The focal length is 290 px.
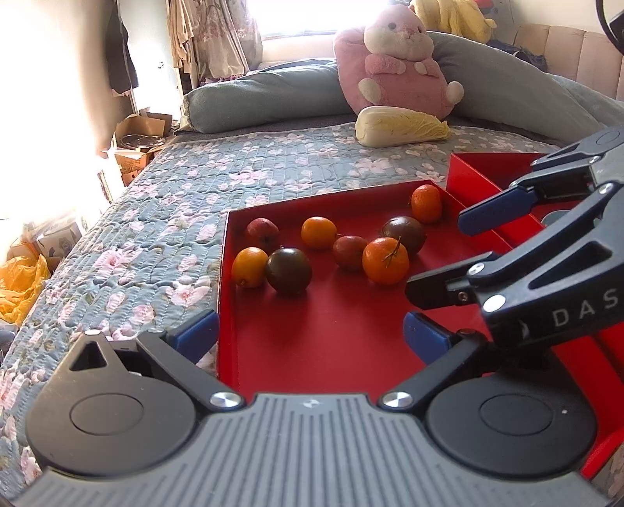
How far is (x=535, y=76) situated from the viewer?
569 millimetres

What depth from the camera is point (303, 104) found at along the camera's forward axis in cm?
73.1

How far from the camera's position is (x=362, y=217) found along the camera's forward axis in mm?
322

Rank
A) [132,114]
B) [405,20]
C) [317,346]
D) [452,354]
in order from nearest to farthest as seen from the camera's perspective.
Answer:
[452,354]
[317,346]
[405,20]
[132,114]

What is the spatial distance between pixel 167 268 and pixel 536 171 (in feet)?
1.067

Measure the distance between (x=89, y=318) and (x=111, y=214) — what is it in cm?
24.1

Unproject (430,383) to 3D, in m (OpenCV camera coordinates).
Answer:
(0.030, 0.035, 0.063)

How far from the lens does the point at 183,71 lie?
1.693 metres

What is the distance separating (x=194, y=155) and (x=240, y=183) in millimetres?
228

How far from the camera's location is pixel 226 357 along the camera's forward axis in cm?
17.0

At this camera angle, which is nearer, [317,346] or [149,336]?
[149,336]

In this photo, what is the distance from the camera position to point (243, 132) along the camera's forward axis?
0.706m

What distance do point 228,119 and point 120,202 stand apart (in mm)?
412

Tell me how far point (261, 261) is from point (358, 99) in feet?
1.839

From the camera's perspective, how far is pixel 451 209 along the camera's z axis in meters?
0.294

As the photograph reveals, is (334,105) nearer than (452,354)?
No

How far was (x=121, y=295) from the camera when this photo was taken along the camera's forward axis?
241 millimetres

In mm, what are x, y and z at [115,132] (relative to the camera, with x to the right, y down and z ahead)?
(-1289, -736, 1481)

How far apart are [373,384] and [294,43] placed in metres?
2.487

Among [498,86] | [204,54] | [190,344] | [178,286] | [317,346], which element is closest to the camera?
[190,344]

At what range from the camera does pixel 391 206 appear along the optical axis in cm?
32.6

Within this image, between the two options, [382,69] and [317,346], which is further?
[382,69]

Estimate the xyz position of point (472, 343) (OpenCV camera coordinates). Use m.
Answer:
(0.053, 0.032, 0.082)
